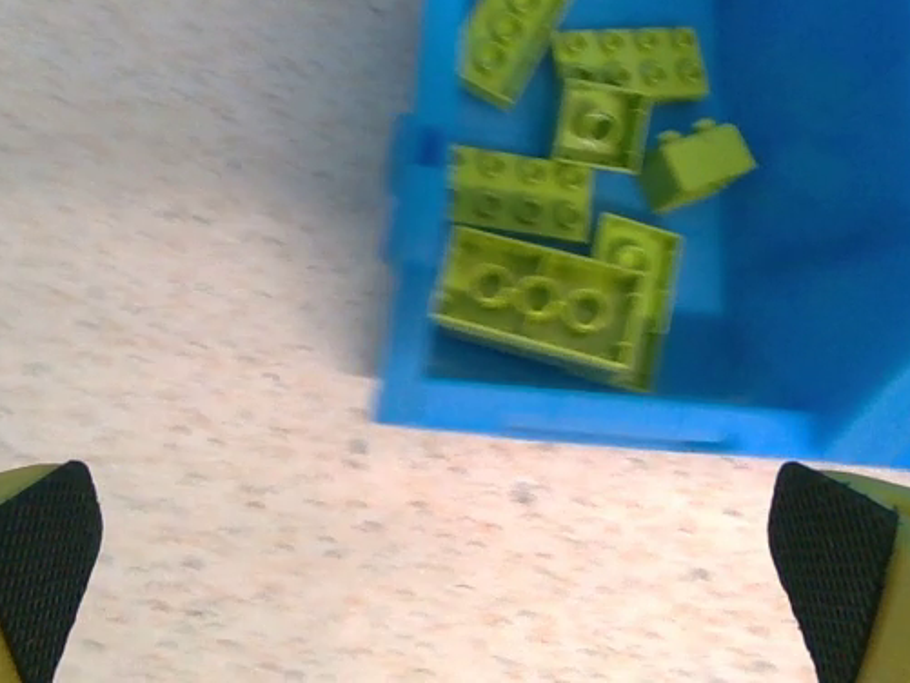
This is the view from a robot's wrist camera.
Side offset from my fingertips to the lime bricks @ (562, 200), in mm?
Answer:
Roughly 49 mm right for the lime bricks @ (562, 200).
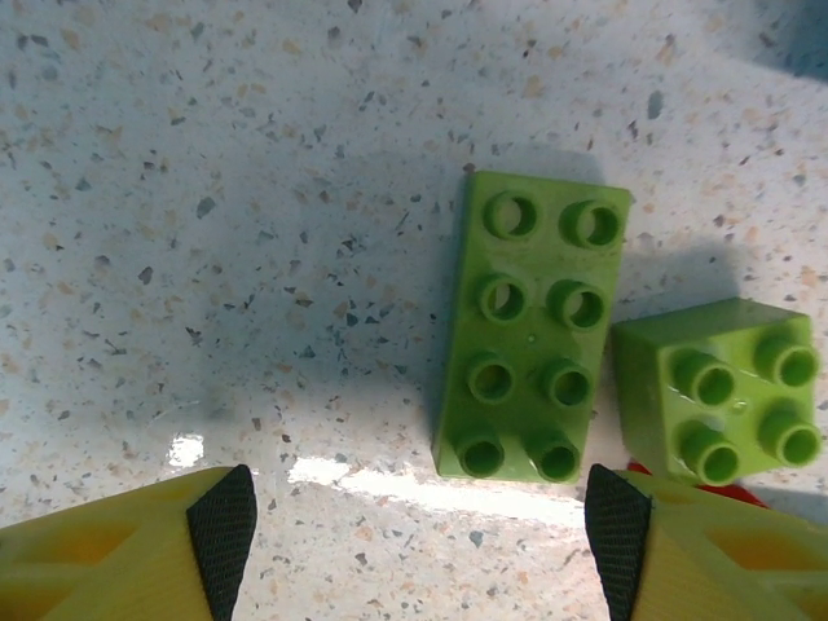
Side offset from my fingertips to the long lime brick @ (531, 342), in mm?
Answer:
Roughly 22 mm right for the long lime brick @ (531, 342).
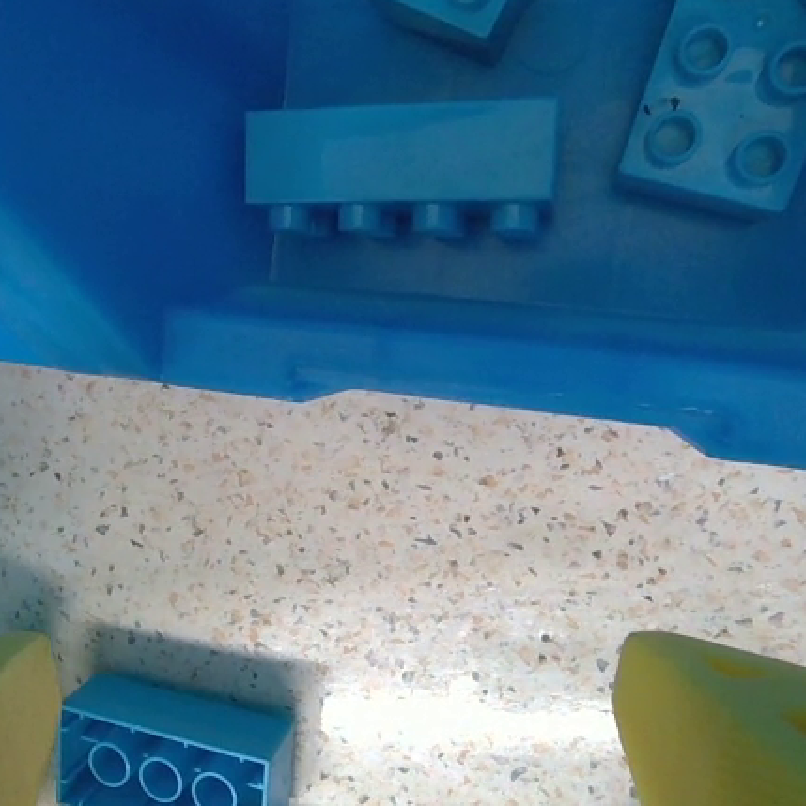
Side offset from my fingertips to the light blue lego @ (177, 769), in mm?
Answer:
Roughly 41 mm left for the light blue lego @ (177, 769).
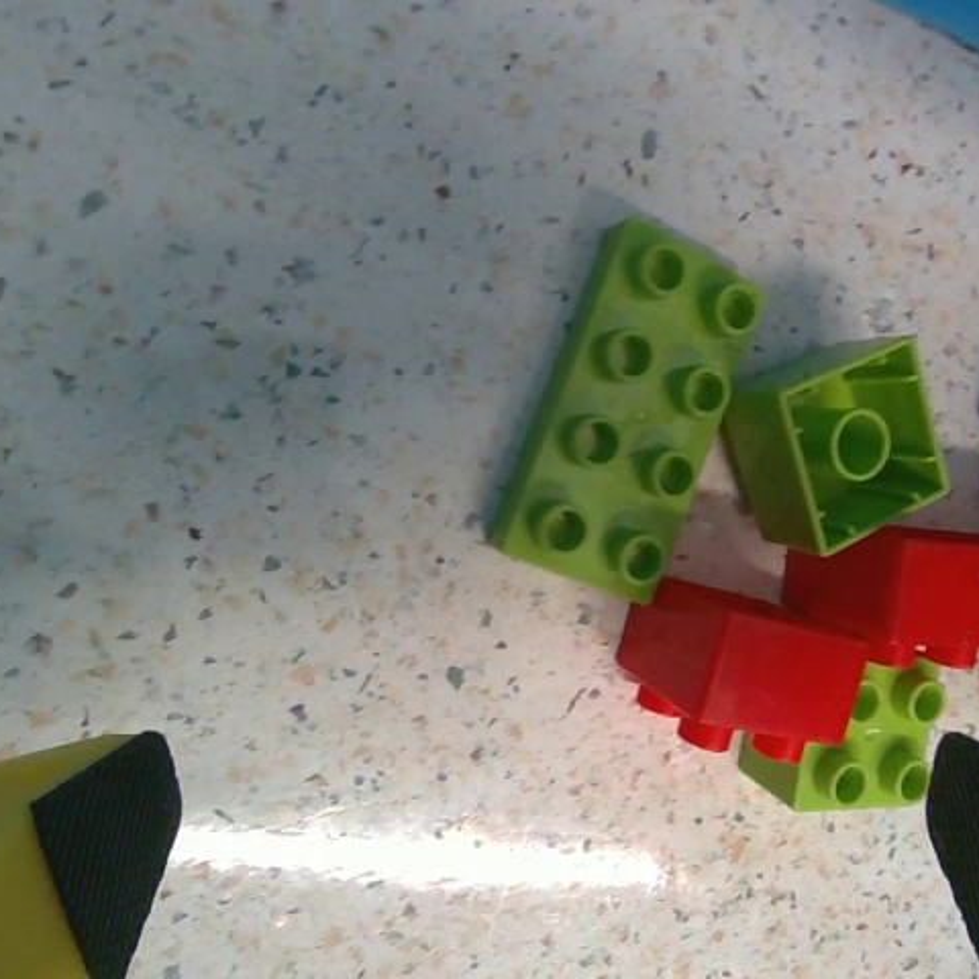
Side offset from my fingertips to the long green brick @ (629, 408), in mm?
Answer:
Roughly 13 mm right for the long green brick @ (629, 408).
